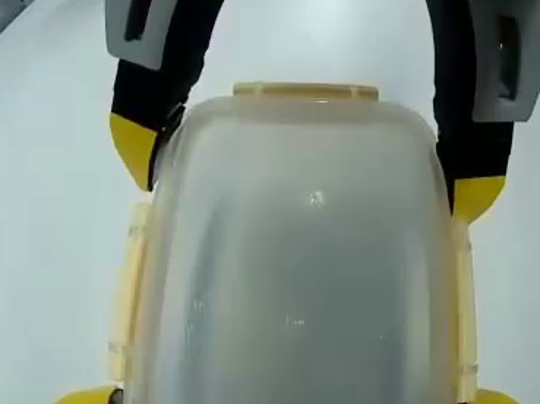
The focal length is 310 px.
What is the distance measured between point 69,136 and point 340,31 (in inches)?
10.80

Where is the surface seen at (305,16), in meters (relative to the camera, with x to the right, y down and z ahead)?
(0.031, -0.198, 0.286)

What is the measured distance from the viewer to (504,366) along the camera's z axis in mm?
121

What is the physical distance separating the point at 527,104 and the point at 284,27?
26.5 cm

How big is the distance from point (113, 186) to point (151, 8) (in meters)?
0.16

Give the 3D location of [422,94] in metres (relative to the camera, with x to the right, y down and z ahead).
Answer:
(0.119, -0.091, 0.219)

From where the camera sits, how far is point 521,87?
62 mm

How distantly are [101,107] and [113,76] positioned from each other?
0.05 m

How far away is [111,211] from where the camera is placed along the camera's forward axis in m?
0.20

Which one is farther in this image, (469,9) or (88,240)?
(88,240)

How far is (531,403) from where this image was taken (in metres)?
0.10

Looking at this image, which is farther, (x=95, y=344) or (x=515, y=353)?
(x=95, y=344)

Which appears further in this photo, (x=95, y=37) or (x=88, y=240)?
(x=95, y=37)

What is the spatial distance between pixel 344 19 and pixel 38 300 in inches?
14.65

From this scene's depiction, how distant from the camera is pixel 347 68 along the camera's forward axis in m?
0.24

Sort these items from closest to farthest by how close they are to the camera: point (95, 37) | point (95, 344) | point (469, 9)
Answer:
point (469, 9) → point (95, 344) → point (95, 37)

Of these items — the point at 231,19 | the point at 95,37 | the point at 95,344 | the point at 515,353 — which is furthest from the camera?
the point at 95,37

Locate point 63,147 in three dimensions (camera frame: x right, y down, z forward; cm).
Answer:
(-19.3, -5.8, 24.1)

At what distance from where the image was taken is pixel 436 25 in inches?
2.73

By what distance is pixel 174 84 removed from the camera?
0.10 meters

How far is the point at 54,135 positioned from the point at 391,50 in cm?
33.1

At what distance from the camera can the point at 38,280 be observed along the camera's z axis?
0.18 meters

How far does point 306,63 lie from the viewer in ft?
0.80
